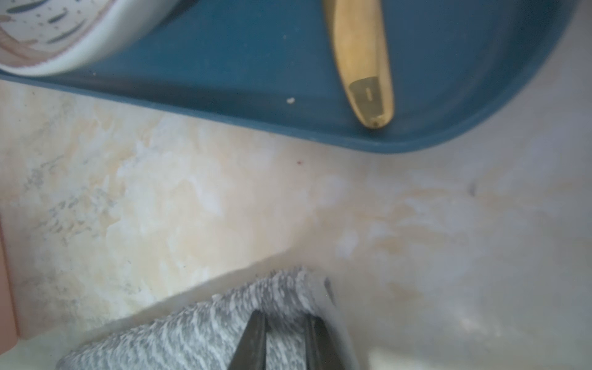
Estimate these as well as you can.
Input: What movement along the gripper's own three axes takes its tips to the speckled plate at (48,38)?
Output: 4.4 in to the left; 4.1 in up; 1.9 in forward
Input: Is the wooden handle positioned to the left or right of the gripper in this frame?
Output: right
Input: In the image seen by the wrist camera, must the arm shift upward or downward to aim at the wooden handle?
Output: up
Input: What's the hand-relative offset to the blue tray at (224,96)?
Output: 1.3 in to the left; 3.2 in up; 1.6 in forward
